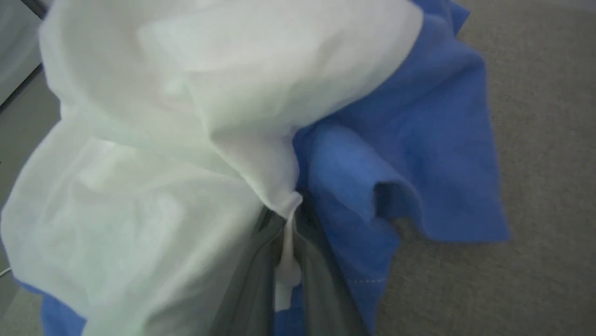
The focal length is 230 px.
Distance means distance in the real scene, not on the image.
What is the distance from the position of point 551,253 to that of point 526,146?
58 millimetres

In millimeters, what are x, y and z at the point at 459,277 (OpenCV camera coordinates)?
(72, 51, 99)

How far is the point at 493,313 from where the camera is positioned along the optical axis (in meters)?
0.09

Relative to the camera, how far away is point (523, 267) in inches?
3.77

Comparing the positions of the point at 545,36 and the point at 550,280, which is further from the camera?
the point at 545,36

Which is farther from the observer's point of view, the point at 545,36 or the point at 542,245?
the point at 545,36

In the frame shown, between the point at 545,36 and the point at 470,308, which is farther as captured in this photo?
the point at 545,36

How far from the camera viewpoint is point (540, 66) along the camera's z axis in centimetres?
15.0

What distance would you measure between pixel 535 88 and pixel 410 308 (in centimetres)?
16.0

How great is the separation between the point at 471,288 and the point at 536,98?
0.13m

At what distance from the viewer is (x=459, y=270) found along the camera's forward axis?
10.0cm

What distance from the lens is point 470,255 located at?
0.10 metres

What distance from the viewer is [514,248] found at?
100 mm

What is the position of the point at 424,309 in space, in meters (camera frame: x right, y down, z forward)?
(0.055, 0.063, 0.096)

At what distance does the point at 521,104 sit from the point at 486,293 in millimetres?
116

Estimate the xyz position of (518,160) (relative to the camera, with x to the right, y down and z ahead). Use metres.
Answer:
(0.119, -0.001, 0.119)

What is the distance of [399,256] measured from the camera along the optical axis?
108mm

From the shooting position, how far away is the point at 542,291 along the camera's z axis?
90mm

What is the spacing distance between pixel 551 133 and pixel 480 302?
0.11m

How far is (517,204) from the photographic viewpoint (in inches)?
4.28

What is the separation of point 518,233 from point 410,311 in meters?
0.06
